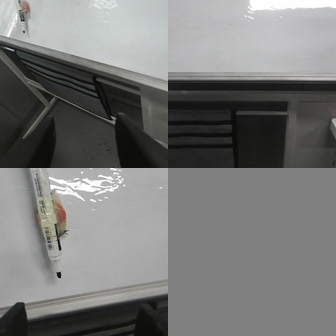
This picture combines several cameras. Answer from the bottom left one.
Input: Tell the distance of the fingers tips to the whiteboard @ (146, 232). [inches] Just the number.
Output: 7.6
